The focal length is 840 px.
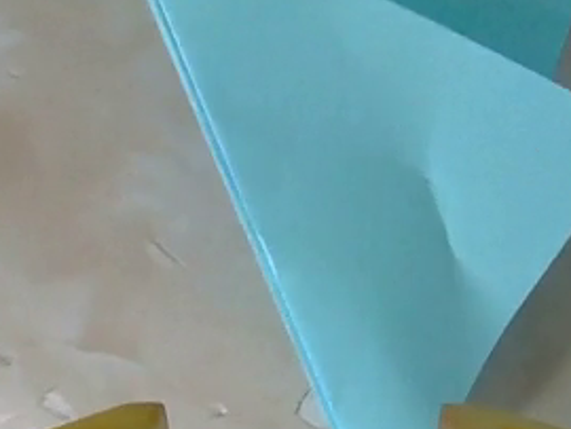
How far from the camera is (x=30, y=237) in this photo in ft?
0.603

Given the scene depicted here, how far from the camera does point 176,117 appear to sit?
0.592 ft

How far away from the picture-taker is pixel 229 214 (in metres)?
0.180

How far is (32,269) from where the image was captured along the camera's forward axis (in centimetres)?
18.4

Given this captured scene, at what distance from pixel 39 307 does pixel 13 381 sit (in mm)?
17

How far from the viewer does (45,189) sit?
18.3 cm

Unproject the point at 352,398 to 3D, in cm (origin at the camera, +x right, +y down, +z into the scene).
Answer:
(1.3, 3.5, 16.5)

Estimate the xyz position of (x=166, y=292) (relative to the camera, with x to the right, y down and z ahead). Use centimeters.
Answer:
(-2.5, 1.6, 18.1)

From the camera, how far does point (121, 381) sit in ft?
0.596

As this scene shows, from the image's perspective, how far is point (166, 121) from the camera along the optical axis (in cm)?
18.1

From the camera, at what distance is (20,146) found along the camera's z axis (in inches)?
7.25

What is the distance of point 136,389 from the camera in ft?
0.595

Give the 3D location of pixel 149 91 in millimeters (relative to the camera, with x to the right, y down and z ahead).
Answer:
(-30, -27, 181)
